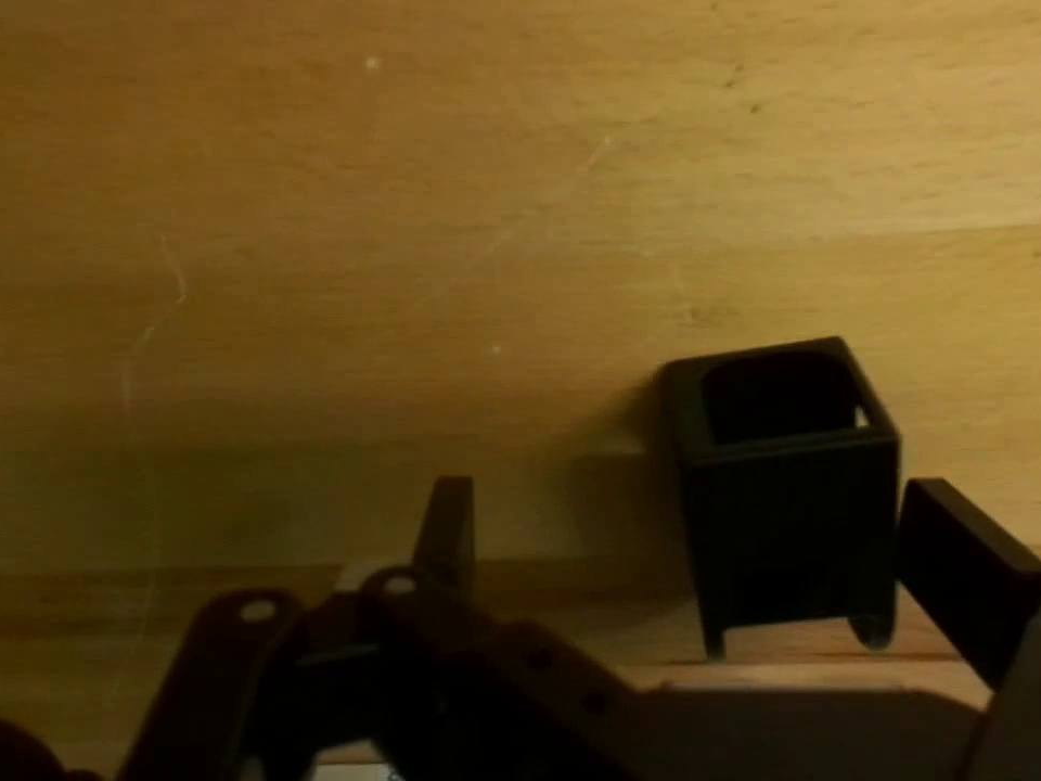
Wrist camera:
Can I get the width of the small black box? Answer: 1.7 inches
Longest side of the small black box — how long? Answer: 2.4 inches
